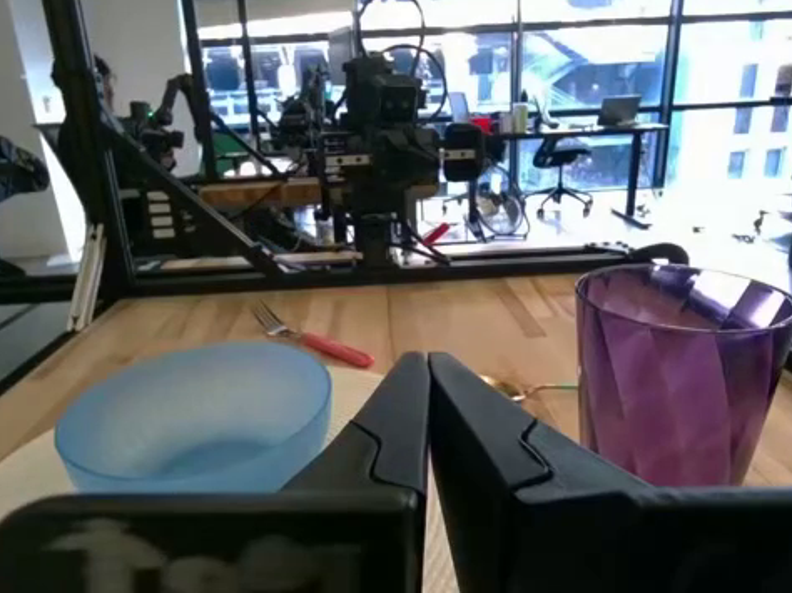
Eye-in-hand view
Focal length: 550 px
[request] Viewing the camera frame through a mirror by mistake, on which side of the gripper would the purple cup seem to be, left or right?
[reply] left
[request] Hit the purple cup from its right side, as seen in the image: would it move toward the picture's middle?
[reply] yes
